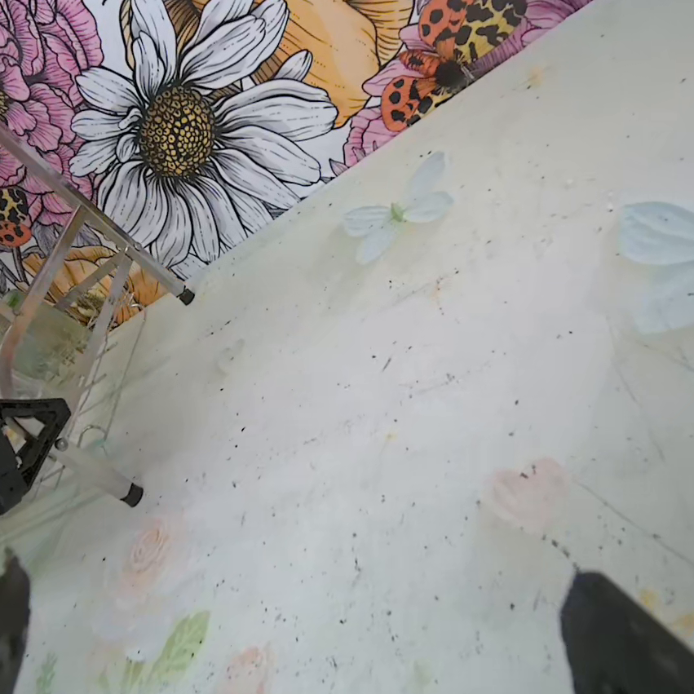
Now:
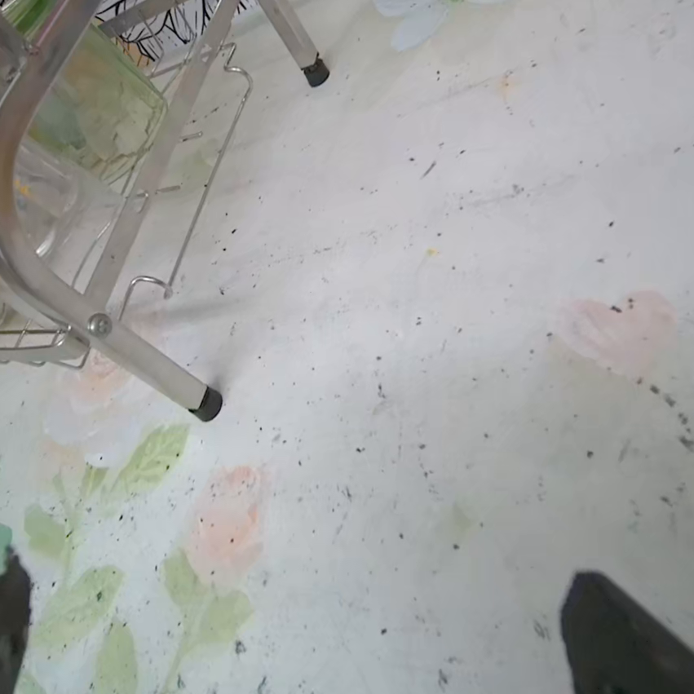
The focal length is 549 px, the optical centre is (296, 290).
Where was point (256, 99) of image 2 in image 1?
[259, 311]
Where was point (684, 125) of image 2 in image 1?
[563, 316]
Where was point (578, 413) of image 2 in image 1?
[502, 570]
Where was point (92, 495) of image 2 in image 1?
[131, 689]
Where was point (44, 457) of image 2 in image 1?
[92, 656]
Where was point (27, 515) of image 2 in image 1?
out of view
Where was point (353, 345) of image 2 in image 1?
[335, 526]
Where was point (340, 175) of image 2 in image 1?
[322, 374]
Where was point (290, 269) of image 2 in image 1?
[286, 461]
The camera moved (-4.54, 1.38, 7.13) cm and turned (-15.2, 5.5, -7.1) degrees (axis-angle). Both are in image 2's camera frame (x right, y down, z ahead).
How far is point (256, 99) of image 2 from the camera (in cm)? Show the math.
In image 1: (259, 311)
Lens distortion: small, but non-square pixels can throw off triangulation
Estimated depth ≈ 41.7 cm
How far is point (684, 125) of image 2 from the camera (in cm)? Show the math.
In image 1: (563, 316)
Lens distortion: small, but non-square pixels can throw off triangulation
Estimated depth ≈ 22.7 cm
